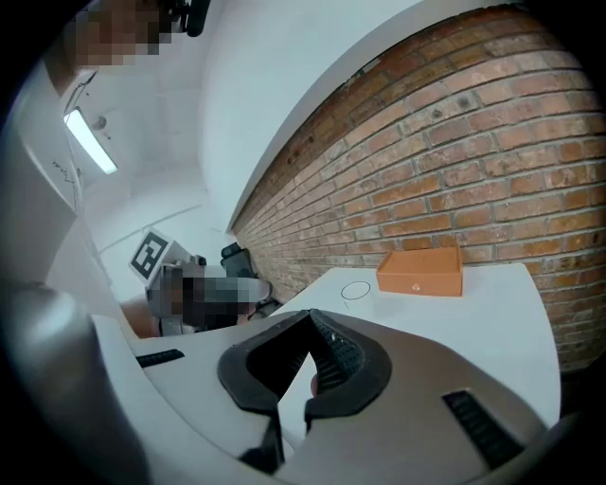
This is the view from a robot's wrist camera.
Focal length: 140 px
As the crow flies, the surface at (330, 126) to the surface at (286, 304) is seventy-two centimetres.
Seen from the camera, the surface at (286, 304) lies at a depth of fifty-seven centimetres.
In this image, the depth of the surface at (302, 185) is roughly sixty-nine centimetres.
The camera's distance to the surface at (330, 126) is greater than its distance to the surface at (391, 327) by seventeen centimetres.
A straight line from the surface at (296, 142) to the surface at (247, 202) would be ninety-two centimetres long.
In the real scene, the surface at (391, 327) and the surface at (271, 116) are separated by seventy-eight centimetres, point to point.
